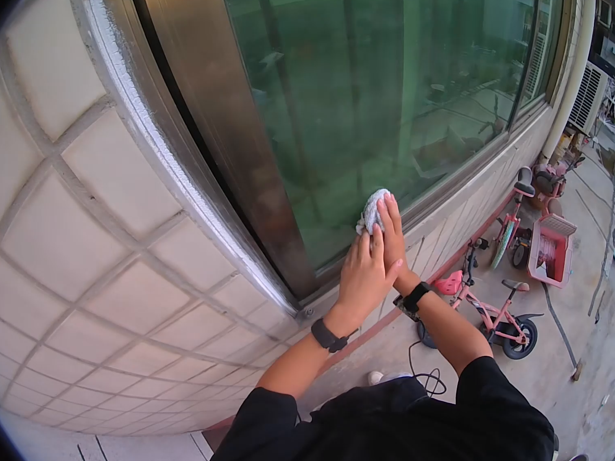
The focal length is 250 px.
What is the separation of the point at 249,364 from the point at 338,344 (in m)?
0.29

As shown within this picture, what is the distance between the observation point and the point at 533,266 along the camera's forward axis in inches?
46.18

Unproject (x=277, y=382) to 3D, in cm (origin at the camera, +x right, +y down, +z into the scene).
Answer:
(-5.1, 24.0, 34.2)

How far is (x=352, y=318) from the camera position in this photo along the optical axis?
0.37 m

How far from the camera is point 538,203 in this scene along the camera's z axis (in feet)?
4.88

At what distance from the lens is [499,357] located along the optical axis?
3.536 feet

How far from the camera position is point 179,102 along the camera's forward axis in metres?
0.16

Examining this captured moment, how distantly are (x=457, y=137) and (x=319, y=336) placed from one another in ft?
6.84

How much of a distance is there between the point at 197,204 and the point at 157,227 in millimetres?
54

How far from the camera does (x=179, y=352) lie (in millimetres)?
311

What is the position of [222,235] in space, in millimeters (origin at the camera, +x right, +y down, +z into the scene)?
(-95, 6, 268)

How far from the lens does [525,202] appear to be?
67.07 inches

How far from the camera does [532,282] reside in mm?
1391

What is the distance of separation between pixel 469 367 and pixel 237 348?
40.2 cm

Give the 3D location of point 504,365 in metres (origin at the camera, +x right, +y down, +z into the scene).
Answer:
(1.245, 0.888, 1.056)

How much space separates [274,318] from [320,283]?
0.516 feet

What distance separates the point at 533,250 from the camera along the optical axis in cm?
120.7
